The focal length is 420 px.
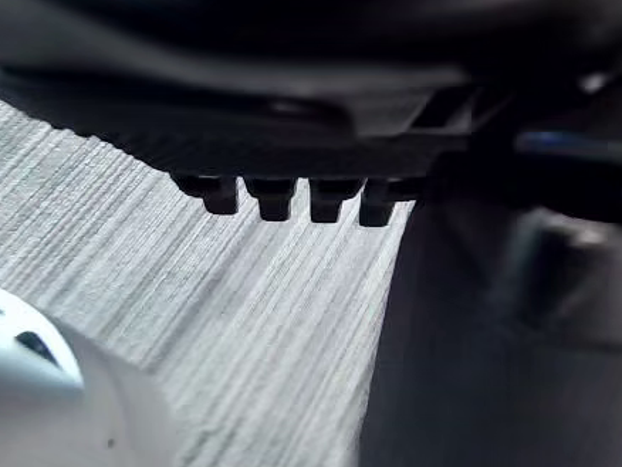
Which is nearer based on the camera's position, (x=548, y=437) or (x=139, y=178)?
(x=548, y=437)

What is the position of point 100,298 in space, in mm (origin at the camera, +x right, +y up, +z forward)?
(-230, -71, 453)

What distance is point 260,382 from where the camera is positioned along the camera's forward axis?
1.662 ft

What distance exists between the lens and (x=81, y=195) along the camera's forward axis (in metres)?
0.47

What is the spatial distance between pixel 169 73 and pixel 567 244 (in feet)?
0.27

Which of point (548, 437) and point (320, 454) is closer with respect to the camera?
point (548, 437)

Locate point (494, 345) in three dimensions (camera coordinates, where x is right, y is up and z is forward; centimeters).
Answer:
(4.4, -2.7, 10.0)

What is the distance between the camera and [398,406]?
11.3 centimetres

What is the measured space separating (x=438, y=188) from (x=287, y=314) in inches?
18.53

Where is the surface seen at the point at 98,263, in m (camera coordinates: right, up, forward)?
(-0.233, -0.033, 0.460)

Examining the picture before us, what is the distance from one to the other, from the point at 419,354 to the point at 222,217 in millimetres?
452

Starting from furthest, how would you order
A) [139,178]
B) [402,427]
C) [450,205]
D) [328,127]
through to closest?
1. [139,178]
2. [402,427]
3. [450,205]
4. [328,127]

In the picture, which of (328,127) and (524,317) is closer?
(328,127)

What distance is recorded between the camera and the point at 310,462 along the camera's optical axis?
51.0 cm

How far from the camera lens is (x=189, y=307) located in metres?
0.49

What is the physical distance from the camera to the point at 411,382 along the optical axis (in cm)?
10.9

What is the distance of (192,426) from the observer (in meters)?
0.46

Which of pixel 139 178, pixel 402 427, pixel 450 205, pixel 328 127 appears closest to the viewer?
pixel 328 127

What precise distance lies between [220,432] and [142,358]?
0.12 meters

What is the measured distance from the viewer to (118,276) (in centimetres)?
46.6

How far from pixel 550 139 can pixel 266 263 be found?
48.2cm

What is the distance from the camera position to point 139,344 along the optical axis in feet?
1.51

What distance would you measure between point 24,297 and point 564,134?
0.49 m
